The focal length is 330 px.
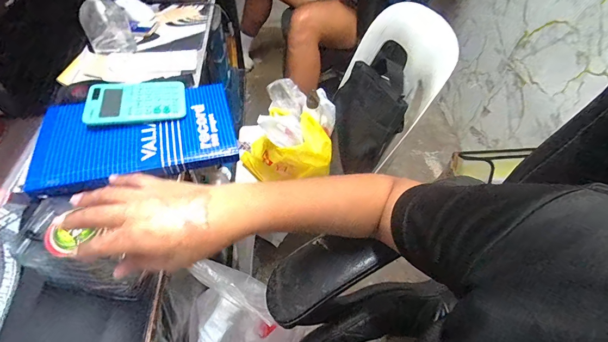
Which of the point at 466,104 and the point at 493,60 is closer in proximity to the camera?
the point at 493,60

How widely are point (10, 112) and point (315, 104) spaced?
569 millimetres

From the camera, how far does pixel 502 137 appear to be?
127.0 centimetres

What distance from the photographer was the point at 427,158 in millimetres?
1474

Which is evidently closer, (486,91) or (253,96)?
(486,91)

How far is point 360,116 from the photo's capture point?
2.699ft

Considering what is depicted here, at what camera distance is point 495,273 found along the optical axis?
0.21m

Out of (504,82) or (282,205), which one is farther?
(504,82)

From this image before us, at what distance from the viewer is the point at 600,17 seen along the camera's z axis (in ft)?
3.02

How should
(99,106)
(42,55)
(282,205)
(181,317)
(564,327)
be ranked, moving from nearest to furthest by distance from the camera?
1. (564,327)
2. (282,205)
3. (99,106)
4. (181,317)
5. (42,55)

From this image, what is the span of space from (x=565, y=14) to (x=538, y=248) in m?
1.18

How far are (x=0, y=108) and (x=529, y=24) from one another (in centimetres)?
144.6

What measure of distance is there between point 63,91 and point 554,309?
0.74m

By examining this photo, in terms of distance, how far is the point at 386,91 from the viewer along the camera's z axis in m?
0.78

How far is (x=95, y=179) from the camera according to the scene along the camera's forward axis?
1.502ft

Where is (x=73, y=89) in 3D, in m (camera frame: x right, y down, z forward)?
(-0.416, -0.146, 0.592)

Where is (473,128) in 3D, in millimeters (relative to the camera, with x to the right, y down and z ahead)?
(737, -183, 1426)

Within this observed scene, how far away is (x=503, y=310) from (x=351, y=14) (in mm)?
1244

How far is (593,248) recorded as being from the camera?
0.580 ft

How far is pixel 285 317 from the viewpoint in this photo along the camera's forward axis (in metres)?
0.43

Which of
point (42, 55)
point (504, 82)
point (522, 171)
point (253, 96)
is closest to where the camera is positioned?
point (522, 171)

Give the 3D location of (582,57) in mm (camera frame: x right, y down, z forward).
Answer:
(799, -324, 943)

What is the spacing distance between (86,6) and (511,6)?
1.35 meters
